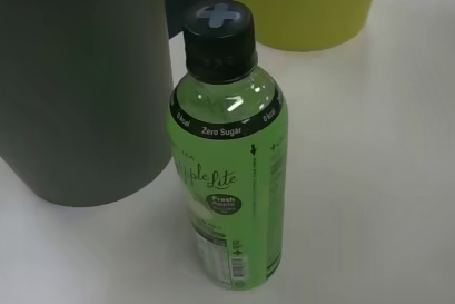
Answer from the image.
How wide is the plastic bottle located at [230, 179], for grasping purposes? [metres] 0.060 metres
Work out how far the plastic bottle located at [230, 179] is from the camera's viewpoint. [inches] 8.7 inches
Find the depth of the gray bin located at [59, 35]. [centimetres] 24.9 centimetres
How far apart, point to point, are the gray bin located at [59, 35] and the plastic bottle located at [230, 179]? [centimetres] 13.3 centimetres
